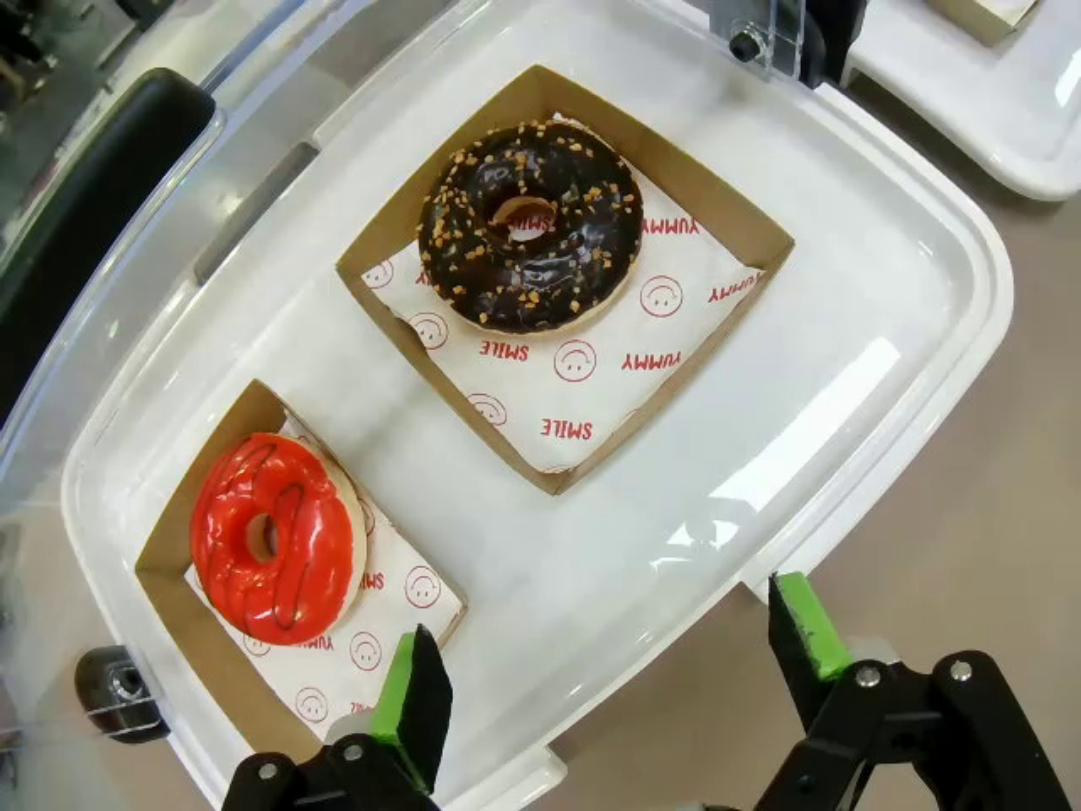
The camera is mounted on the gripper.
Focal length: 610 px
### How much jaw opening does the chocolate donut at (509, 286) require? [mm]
94 millimetres

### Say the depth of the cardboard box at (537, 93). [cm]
26.0 centimetres

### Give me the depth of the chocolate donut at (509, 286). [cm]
23.6 centimetres

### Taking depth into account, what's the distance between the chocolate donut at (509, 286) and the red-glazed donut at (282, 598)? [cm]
16.0 centimetres

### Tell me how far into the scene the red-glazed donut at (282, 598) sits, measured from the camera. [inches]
9.3 inches

